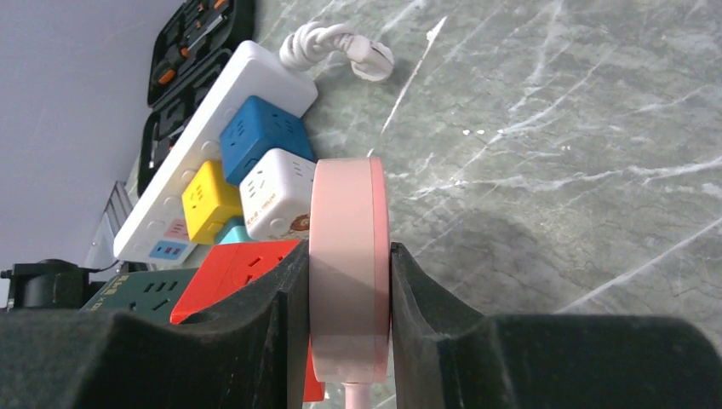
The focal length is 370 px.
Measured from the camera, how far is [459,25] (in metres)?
0.273

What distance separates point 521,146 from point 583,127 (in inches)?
1.37

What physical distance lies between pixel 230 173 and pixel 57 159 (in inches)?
20.74

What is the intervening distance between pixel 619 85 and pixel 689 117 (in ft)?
0.119

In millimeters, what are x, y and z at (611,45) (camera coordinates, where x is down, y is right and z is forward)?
(-88, 137, 205)

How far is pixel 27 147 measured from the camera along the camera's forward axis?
0.598 m

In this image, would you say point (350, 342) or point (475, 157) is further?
point (475, 157)

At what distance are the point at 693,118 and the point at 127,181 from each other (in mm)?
828

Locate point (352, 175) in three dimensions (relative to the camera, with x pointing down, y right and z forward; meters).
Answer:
(-0.010, -0.006, 0.143)

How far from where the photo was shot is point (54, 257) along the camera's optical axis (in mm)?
706

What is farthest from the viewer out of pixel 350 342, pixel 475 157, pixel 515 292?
pixel 475 157

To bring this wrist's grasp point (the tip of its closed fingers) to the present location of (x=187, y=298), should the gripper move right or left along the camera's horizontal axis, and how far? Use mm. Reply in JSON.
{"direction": "left", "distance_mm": 75}

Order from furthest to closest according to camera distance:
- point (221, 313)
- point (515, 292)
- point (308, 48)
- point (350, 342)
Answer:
point (308, 48) → point (515, 292) → point (350, 342) → point (221, 313)

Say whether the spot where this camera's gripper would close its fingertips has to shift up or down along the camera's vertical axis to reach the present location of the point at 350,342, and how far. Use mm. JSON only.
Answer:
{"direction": "down", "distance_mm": 29}

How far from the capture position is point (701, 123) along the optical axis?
17.5 centimetres

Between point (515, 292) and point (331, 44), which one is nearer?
point (515, 292)

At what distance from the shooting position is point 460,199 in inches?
9.77

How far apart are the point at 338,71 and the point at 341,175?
240mm

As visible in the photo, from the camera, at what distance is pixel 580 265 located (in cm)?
19.6

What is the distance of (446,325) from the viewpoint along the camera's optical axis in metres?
0.068

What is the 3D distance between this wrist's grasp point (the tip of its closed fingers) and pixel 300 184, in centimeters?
14.9

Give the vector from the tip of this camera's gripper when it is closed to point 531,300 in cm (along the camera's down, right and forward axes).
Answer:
(3.7, 9.9, 5.9)

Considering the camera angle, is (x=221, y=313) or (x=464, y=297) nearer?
(x=221, y=313)

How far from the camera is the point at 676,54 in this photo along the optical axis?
0.609 ft

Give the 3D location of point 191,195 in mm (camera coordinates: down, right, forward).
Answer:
(-7, -177, 368)

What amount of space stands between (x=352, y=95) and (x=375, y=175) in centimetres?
20.9

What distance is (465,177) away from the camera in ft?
0.815
